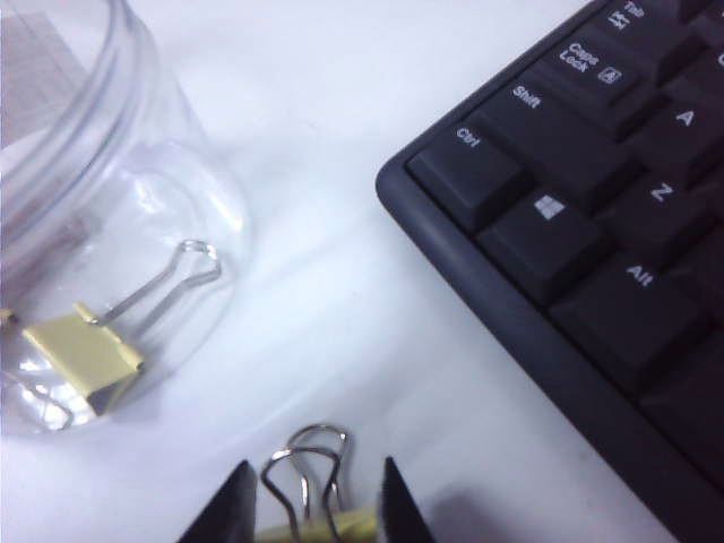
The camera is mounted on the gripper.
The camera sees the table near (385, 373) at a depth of 12.7 centimetres.
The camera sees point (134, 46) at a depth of 10.0 centimetres.
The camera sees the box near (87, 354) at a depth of 13.1 centimetres.
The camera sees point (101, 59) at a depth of 9.2 centimetres.
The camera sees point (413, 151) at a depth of 13.9 centimetres.
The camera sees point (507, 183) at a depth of 12.3 centimetres.
